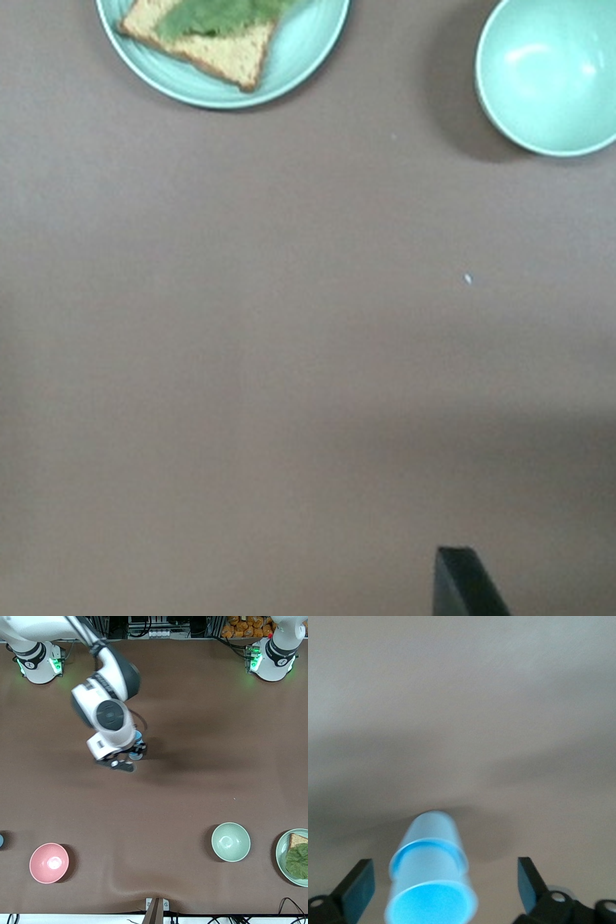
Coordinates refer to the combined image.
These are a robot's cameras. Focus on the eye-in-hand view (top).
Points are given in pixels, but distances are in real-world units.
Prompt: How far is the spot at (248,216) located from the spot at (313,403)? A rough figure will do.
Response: 17cm

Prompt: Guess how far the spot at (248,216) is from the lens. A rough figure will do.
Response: 63cm

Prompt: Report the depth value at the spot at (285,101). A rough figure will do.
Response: 62cm

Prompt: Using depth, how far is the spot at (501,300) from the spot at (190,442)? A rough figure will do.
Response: 29cm

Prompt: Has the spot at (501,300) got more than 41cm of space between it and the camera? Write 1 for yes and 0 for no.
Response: 1

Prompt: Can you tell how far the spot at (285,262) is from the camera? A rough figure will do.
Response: 63cm

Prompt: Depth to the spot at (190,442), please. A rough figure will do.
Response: 64cm

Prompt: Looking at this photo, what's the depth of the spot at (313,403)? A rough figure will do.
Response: 65cm

